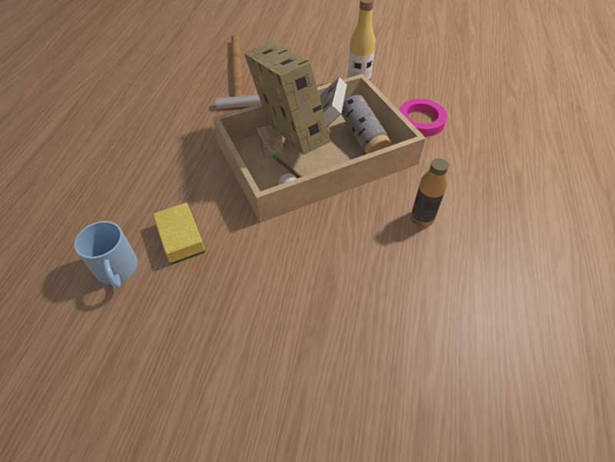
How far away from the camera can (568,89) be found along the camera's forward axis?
3.716 ft

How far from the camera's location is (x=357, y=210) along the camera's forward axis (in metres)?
0.887

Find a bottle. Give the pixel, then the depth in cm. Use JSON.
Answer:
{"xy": [362, 43], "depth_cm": 100.1}

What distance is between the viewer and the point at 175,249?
0.784 m

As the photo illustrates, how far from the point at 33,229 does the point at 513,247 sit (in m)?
0.939

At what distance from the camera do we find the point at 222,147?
972mm

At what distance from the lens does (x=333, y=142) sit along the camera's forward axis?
39.65 inches

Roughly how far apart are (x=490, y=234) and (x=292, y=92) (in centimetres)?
46.8

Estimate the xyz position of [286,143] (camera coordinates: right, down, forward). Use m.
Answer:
(-0.049, -0.202, 1.006)

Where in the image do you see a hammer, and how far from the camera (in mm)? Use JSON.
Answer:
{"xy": [237, 82], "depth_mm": 1113}

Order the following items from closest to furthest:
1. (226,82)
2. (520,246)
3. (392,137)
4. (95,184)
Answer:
(520,246) < (95,184) < (392,137) < (226,82)

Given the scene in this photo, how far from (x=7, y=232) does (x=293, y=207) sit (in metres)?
0.566

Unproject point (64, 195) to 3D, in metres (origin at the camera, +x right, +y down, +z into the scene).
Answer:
(-0.512, -0.075, 0.916)

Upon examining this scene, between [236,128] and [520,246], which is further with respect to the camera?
[236,128]

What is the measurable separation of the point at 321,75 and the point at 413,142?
0.405 meters

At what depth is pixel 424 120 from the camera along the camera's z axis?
3.475 ft

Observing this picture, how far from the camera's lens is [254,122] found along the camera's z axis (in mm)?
995

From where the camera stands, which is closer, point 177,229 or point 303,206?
point 177,229

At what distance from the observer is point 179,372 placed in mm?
687
